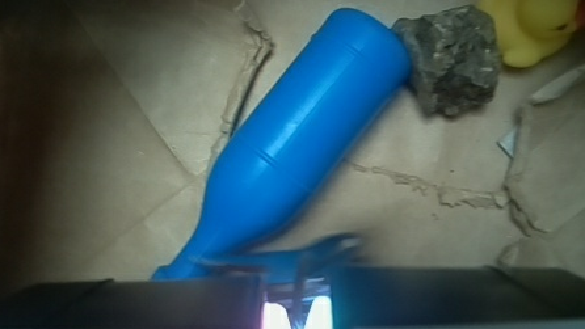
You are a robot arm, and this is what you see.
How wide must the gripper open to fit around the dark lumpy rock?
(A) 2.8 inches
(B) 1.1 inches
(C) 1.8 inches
(B) 1.1 inches
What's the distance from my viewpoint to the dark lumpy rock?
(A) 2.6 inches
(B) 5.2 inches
(B) 5.2 inches
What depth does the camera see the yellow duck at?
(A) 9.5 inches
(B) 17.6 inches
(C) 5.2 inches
(C) 5.2 inches
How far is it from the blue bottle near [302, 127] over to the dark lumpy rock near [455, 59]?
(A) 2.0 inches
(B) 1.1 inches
(A) 2.0 inches
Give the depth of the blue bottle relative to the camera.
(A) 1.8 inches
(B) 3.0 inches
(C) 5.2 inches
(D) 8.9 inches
(C) 5.2 inches
